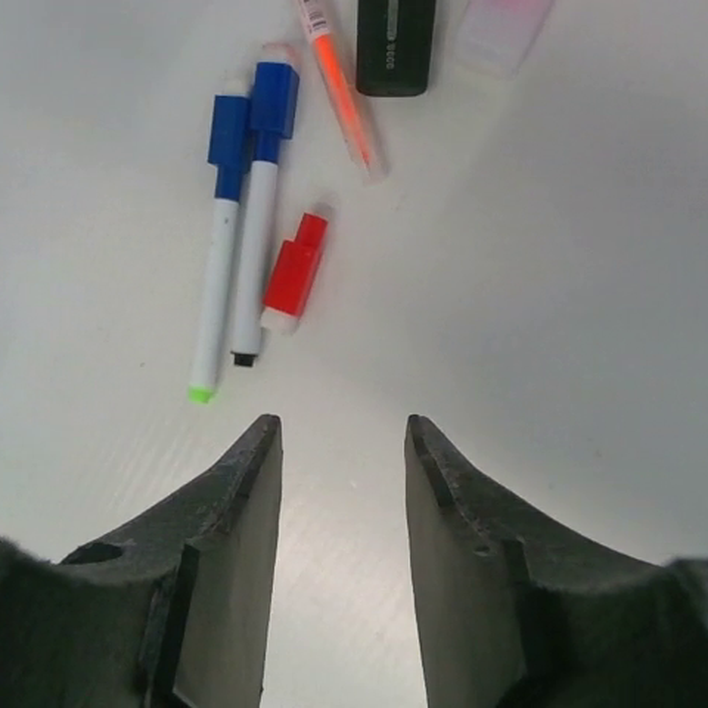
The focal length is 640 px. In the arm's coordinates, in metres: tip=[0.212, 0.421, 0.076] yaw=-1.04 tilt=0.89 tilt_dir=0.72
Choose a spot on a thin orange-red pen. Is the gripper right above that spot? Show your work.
Thin orange-red pen: at (347, 103)
Going straight down, the gripper lands at: (391, 398)
Offset right in the picture ≈ -0.014 m
Offset up in the picture ≈ 0.100 m
Picture right, in the arm's axes = (cos(yaw), sin(yaw)) = (cos(-1.04), sin(-1.04)) = (0.506, -0.862)
Picture up, in the arm's axes = (-sin(yaw), cos(yaw)) = (0.862, 0.506)
Move = offset right × picture right + offset up × picture up = -0.014 × (0.506, -0.862) + 0.100 × (0.862, 0.506) = (0.079, 0.063) m
Target = tip + move = (0.212, 0.421) + (0.079, 0.063) = (0.291, 0.484) m
Distance to move = √(0.079² + 0.063²) = 0.101 m
Lined up (within 0.02 m)? 0.101 ≥ 0.02, so no
